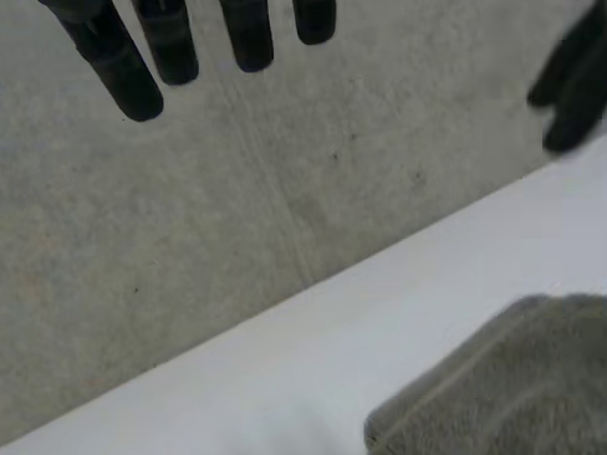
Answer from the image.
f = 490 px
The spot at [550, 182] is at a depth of 69.9 cm.
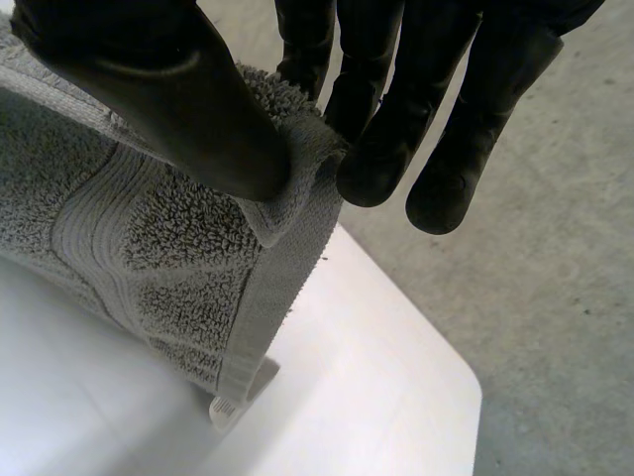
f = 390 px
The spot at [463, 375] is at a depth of 66.0 cm.
